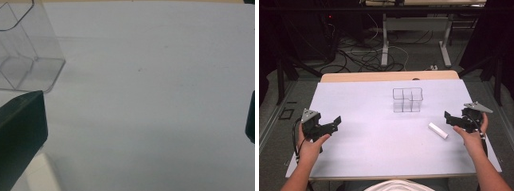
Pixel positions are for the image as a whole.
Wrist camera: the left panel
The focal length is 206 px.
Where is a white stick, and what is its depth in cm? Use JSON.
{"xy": [41, 179], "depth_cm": 15.8}
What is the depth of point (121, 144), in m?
0.188
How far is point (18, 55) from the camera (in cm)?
21.3
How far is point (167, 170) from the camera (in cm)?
16.9
